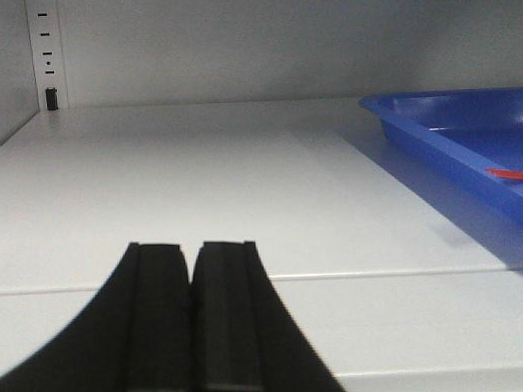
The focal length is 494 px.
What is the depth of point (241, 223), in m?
0.270
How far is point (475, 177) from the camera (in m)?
0.270
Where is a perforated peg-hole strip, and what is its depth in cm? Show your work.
Pixel: (43, 22)
Edges: (28, 21), (57, 18)
Size in the image = √((57 − 28)² + (21 − 18)²) = 29 px
Actual size ≈ 3.0 cm
Distance = focal length × actual size ÷ size in the image = 494 × 3.0 ÷ 29 = 51.1 cm
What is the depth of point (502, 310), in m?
0.190
